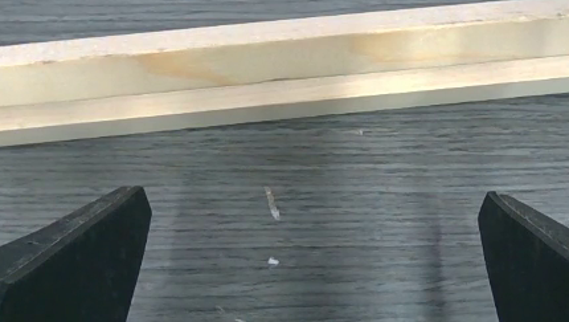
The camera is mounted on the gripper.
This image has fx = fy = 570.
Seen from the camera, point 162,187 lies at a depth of 18.2 cm.
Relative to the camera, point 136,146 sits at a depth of 18.6 cm.
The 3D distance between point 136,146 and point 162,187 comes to 1.6 cm.
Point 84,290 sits 11.6 cm from the camera.
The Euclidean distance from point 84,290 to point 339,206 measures 8.4 cm.
